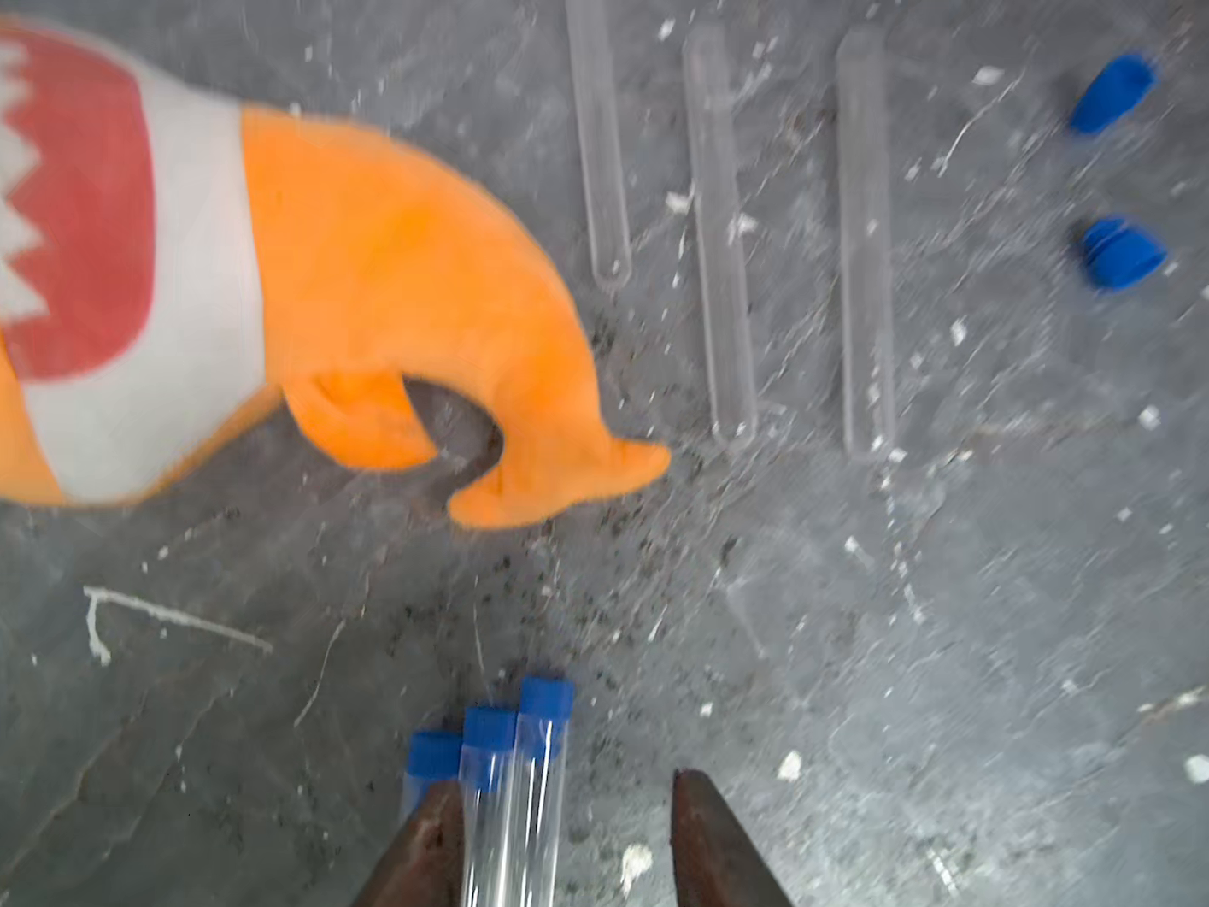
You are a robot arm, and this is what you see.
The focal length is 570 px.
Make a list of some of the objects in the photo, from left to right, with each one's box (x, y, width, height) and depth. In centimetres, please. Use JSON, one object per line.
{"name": "blue plastic cap", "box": [406, 731, 56, 51], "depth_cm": 16.6}
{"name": "blue plastic cap", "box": [462, 706, 54, 47], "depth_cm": 16.4}
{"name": "blue plastic cap", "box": [519, 677, 56, 46], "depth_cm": 16.4}
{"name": "clear plastic test tube", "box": [566, 0, 66, 294], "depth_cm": 22.8}
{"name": "clear plastic test tube", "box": [683, 23, 75, 427], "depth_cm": 19.4}
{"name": "clear plastic test tube", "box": [836, 26, 60, 434], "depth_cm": 19.0}
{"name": "blue plastic cap", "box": [1069, 54, 88, 81], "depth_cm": 19.4}
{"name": "blue plastic cap", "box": [1083, 217, 85, 74], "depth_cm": 18.7}

